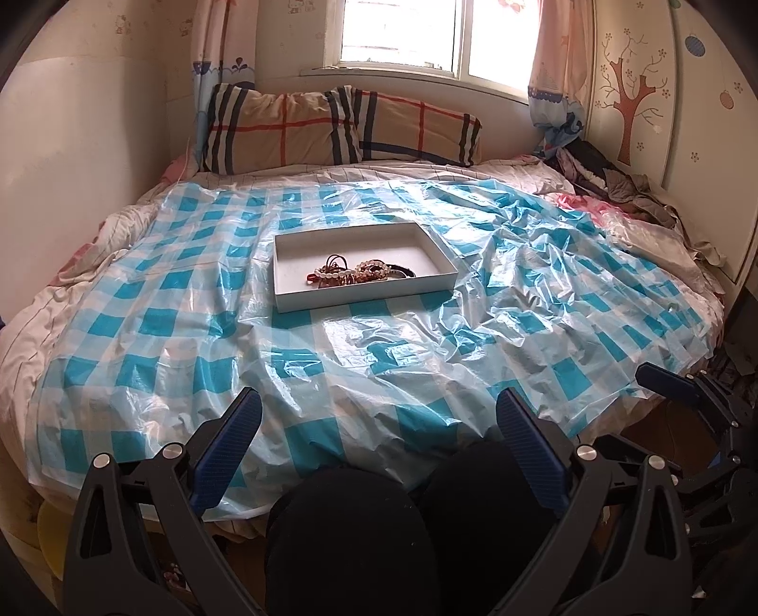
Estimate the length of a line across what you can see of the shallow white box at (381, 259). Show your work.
Actual size ≈ 30.5 cm
Edge pixels: (274, 274), (442, 251)
Apparent size = √((442 − 274)² + (274 − 251)²) = 170 px
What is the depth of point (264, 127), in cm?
89.0
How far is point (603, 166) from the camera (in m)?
0.997
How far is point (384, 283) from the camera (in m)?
0.434
